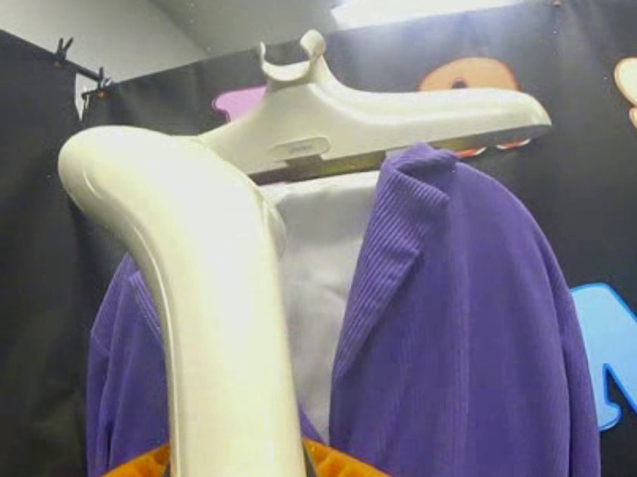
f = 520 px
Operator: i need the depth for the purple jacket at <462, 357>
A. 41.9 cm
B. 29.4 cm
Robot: B
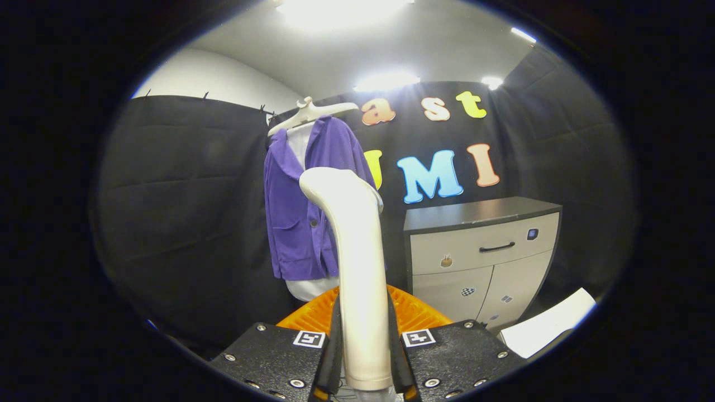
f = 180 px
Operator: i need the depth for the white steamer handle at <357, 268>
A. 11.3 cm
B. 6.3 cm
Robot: A
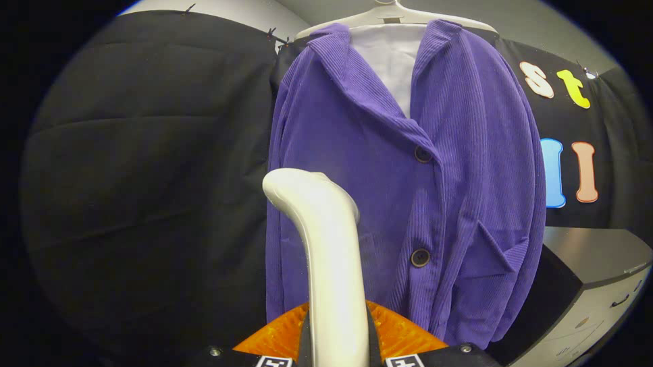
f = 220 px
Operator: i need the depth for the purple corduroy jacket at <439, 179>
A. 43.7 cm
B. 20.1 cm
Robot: B
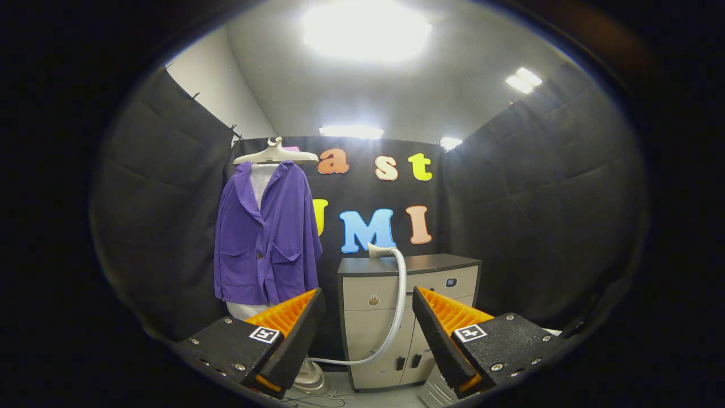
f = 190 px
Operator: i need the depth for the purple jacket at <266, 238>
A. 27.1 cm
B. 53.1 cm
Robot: B
